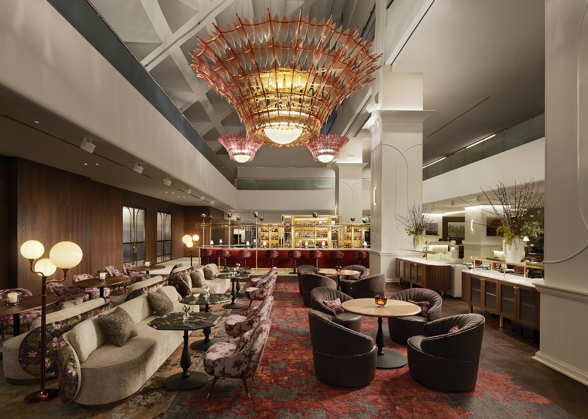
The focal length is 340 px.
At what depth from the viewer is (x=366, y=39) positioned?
1212 cm

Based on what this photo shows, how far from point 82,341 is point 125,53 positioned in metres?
4.93

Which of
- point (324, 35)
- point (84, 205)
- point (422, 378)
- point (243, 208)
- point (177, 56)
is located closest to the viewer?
point (422, 378)

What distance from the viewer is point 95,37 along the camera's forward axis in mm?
5105

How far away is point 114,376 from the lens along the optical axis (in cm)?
333

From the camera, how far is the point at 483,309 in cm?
638

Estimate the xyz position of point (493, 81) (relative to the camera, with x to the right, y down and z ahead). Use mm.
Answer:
(5934, -3803, 10133)

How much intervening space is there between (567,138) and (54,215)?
9.79 meters

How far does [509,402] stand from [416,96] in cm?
872

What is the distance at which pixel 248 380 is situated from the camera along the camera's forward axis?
3.96 meters

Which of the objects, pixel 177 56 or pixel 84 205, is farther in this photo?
pixel 177 56

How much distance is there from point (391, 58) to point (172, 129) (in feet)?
20.7

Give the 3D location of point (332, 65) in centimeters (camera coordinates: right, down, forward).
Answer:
(53, -198, 469)

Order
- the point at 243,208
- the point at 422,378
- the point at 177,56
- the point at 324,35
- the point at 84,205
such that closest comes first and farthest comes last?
1. the point at 422,378
2. the point at 324,35
3. the point at 84,205
4. the point at 177,56
5. the point at 243,208

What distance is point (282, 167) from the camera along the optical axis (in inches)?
883

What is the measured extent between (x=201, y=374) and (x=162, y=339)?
696mm

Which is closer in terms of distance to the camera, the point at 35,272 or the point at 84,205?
the point at 35,272

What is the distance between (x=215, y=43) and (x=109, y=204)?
332 inches

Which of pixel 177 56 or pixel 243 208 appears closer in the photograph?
pixel 177 56

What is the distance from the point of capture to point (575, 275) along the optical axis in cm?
405

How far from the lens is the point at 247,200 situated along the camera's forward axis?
21.5 meters

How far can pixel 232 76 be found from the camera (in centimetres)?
477

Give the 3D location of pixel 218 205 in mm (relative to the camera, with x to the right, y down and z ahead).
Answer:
(-4202, -205, 19000)
